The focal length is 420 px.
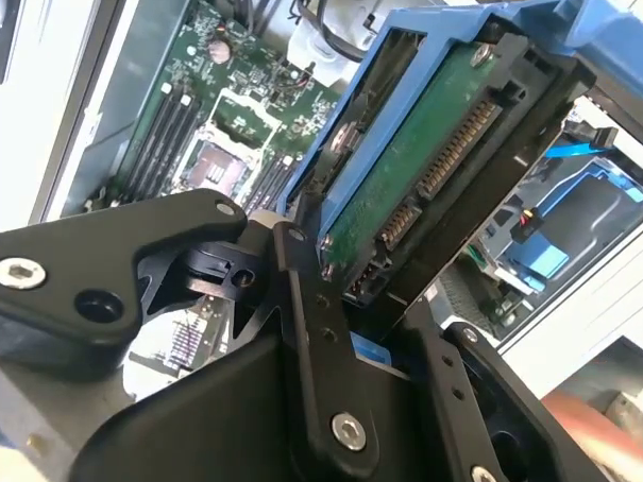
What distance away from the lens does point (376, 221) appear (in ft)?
0.362

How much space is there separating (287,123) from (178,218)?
0.376 metres

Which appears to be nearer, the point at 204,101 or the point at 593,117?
the point at 593,117

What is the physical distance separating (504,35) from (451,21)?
0.026 metres

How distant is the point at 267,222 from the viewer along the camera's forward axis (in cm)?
12.4

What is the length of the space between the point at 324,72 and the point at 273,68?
0.100 meters

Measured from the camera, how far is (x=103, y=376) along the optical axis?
0.066 meters

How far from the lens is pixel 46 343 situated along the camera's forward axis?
0.061m

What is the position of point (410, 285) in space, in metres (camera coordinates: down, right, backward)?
(0.011, 0.023, -0.109)

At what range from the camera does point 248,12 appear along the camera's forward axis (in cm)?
41.6

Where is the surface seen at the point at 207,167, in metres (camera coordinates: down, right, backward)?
(-0.083, -0.128, -0.474)

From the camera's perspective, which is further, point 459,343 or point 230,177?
point 230,177

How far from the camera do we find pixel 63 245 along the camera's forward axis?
0.074m

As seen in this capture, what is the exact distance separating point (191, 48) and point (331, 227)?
14.29 inches

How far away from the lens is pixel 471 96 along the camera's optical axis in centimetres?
9.5

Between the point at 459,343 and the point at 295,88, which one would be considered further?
the point at 295,88

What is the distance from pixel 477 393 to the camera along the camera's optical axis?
0.107 m

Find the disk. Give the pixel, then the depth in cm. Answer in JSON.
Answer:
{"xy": [432, 161], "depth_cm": 9.9}
